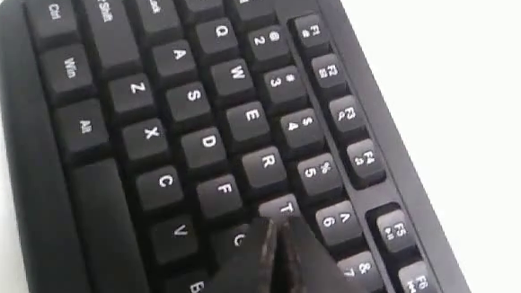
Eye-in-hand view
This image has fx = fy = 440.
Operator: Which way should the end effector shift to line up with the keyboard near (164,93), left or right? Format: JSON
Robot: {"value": "left"}
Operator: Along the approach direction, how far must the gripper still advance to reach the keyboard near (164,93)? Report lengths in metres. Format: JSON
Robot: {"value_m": 0.067}
